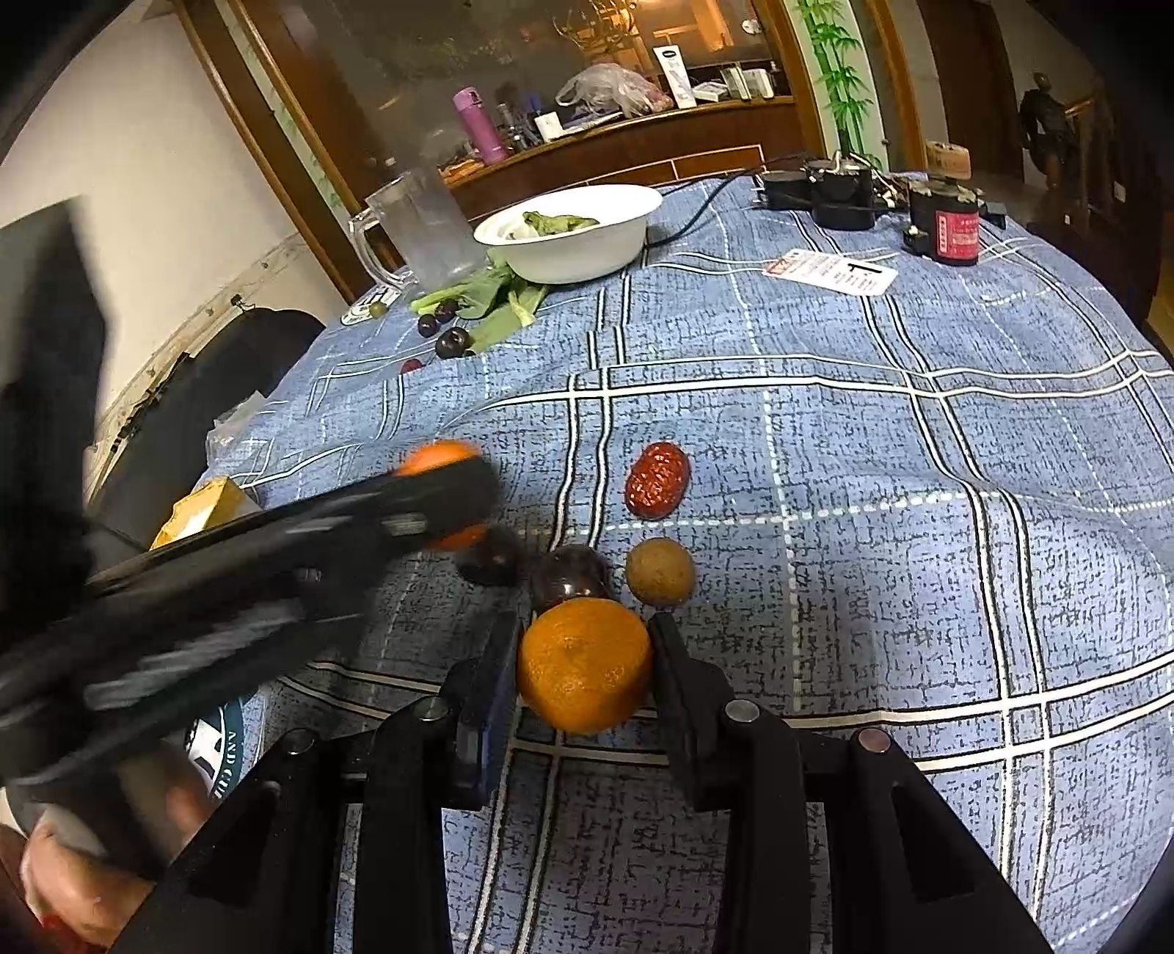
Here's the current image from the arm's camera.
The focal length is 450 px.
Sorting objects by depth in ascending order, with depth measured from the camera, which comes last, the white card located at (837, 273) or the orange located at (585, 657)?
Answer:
The white card
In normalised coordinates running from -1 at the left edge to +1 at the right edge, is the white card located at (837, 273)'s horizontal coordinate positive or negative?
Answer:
Positive
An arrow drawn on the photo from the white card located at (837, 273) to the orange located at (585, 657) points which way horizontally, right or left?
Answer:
Left
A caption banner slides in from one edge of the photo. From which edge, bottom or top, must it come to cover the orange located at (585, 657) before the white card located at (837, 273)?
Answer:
Bottom
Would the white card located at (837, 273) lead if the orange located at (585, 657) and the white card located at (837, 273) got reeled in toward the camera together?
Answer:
No
